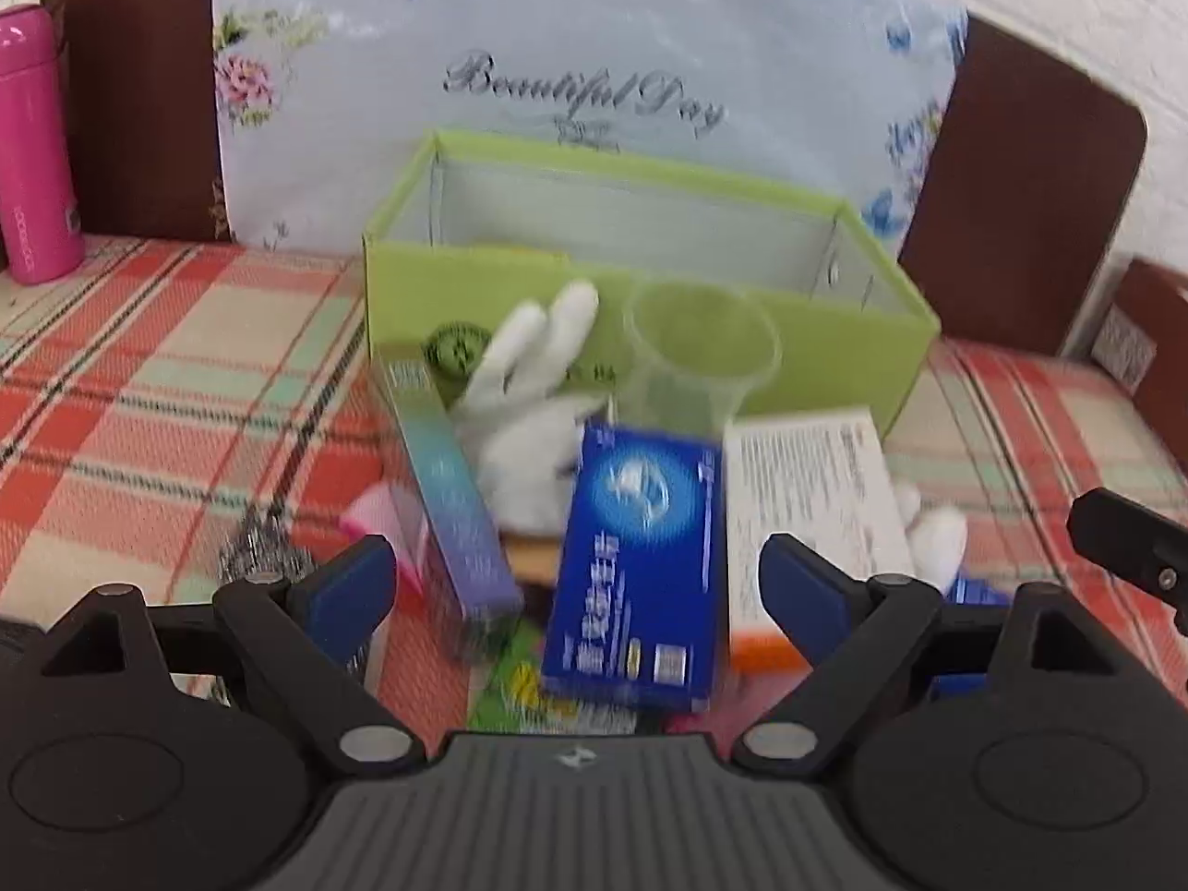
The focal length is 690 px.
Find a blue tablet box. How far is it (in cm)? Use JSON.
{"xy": [633, 624], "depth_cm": 21.6}
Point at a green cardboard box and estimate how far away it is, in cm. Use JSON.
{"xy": [485, 224], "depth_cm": 43.6}
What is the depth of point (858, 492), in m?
0.240
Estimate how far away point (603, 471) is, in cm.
25.6
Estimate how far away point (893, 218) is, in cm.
43.6
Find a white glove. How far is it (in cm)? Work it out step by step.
Location: (516, 433)
Opposite edges: (470, 381), (585, 418)
Span in the image = √((585 - 470)² + (418 - 381)²) = 121 px
Actual span ≈ 5.2 cm
Distance = focal length · actual span / span in the image = 690 · 5.2 / 121 = 29.7 cm
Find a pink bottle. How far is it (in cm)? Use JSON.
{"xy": [18, 95], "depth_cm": 30.4}
